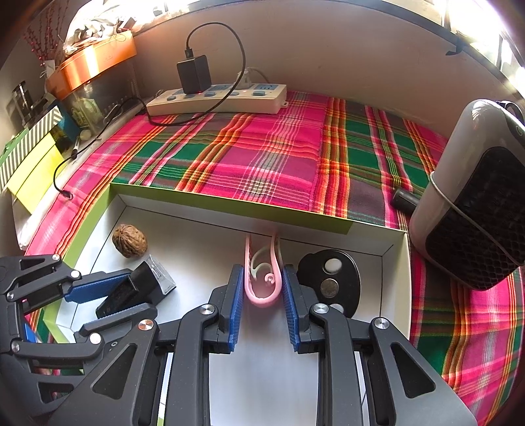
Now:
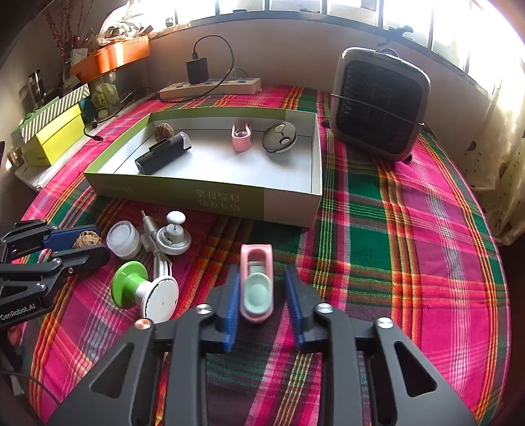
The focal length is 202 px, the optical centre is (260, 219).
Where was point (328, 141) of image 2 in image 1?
hidden
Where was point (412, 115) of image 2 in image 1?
[524, 256]
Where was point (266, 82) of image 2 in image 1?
[293, 88]
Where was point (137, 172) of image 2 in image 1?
hidden
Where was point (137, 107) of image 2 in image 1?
[123, 125]
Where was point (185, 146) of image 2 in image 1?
[166, 288]
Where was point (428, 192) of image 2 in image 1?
[488, 328]
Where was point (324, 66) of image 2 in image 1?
[375, 72]
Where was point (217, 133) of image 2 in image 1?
[220, 239]
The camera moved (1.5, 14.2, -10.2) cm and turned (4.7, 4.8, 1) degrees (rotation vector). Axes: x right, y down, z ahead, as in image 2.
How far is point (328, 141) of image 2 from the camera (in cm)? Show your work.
In image 1: hidden, so can't triangulate
Depth by eye ≈ 23.8 cm
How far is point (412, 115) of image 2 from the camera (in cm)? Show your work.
In image 1: (524, 256)
Lens distortion: too large to triangulate
Depth by eye ≈ 15.3 cm
